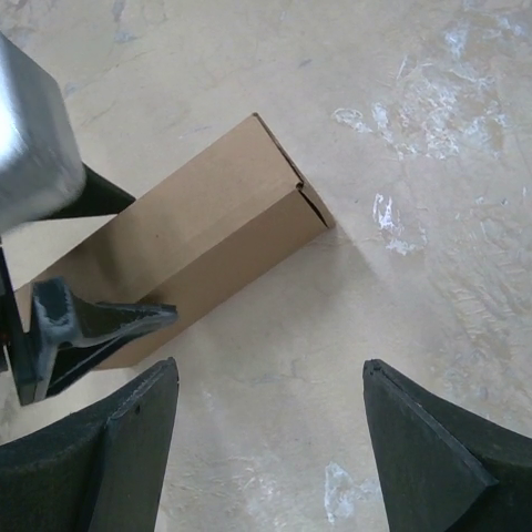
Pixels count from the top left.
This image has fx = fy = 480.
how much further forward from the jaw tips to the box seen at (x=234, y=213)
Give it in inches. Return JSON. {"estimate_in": 4.2}
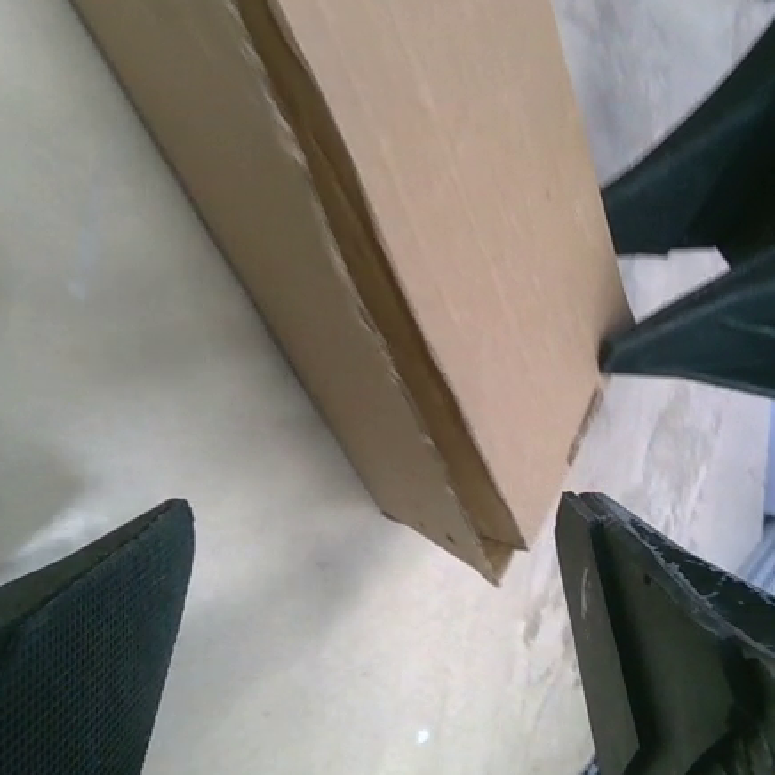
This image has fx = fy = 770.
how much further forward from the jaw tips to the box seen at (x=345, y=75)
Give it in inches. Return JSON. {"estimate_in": 1.8}
